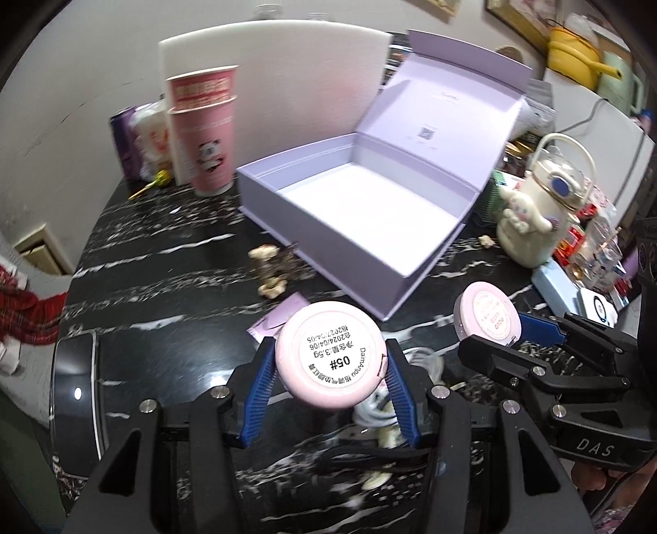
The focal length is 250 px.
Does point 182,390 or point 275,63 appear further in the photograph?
point 275,63

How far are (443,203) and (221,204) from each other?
0.32 metres

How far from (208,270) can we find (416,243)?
9.22 inches

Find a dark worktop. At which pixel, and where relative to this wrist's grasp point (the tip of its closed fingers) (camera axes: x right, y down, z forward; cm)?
[164,287], offset (-16.4, -2.5, 8.5)

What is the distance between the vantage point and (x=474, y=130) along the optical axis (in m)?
0.28

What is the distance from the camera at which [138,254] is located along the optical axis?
0.784 ft

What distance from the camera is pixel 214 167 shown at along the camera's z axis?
11.13 inches

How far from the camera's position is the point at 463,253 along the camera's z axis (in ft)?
0.95

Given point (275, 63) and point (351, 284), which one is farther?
point (275, 63)

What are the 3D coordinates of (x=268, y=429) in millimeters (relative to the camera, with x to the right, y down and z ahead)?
(-41, 107, 151)

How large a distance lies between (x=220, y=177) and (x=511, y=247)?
0.41 meters

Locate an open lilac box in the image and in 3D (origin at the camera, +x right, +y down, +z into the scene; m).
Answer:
(348, 206), at (0.028, -0.094, 0.318)

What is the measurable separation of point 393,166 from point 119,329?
0.42 meters

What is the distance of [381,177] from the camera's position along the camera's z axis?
15.05 inches

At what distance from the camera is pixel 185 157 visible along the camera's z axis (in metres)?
0.26

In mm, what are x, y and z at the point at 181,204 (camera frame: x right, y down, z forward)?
(-206, -104, 303)

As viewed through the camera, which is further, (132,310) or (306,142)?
(306,142)

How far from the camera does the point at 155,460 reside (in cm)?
4.3

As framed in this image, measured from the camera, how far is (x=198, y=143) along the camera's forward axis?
9.67 inches
